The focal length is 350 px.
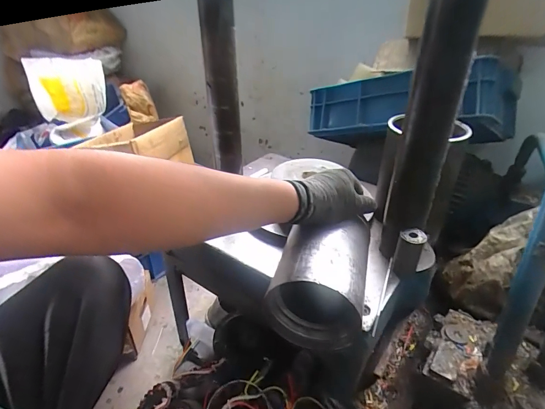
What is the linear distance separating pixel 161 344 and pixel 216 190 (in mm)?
715

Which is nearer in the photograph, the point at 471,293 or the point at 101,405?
the point at 471,293

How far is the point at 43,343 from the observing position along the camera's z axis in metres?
0.459

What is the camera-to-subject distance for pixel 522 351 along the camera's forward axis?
0.558 m

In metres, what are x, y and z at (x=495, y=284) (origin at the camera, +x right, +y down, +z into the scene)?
(0.383, 0.138, 0.606)

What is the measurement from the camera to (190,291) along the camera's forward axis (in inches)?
42.96

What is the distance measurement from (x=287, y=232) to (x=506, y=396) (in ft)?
1.264

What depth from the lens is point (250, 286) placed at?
1.986 ft

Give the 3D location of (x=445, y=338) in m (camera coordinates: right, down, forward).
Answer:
(0.273, 0.212, 0.558)

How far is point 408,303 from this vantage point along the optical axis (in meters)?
0.589

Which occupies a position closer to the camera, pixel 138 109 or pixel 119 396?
pixel 119 396

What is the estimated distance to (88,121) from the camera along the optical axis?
1129 millimetres

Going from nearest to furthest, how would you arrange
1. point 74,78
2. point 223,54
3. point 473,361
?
1. point 473,361
2. point 223,54
3. point 74,78

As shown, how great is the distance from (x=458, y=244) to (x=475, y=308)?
0.818ft

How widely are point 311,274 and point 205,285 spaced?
0.350m

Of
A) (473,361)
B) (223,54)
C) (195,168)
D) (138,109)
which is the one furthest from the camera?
(138,109)

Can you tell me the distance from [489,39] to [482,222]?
0.393m

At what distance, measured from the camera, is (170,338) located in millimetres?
969

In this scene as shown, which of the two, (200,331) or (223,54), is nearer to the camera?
(223,54)

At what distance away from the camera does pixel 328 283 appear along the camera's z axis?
39.2 cm

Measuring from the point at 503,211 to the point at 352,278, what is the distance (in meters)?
0.576

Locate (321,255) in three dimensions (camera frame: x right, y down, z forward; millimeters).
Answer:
(59, 61, 426)

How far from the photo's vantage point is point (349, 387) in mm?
655
